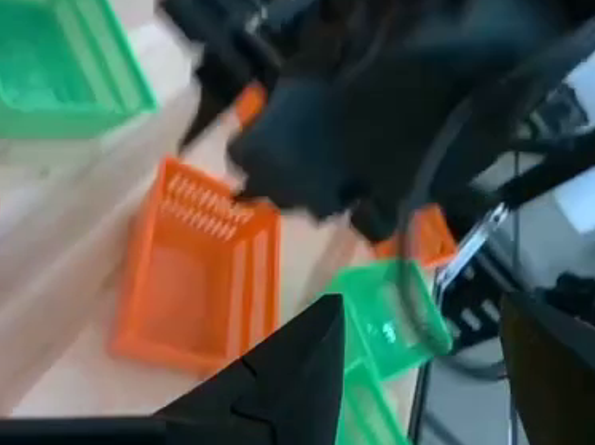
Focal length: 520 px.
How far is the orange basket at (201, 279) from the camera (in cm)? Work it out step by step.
Actual size: about 14.7 cm
Edge pixels: (183, 368), (228, 189)
Apparent size = sqrt((228 - 183)^2 + (368 - 189)^2) = 185 px
Distance = focal length * actual size / apparent size = 520 * 14.7 / 185 = 41.3 cm
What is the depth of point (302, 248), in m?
0.549
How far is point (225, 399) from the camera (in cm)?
6.2
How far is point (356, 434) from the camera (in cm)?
45.9
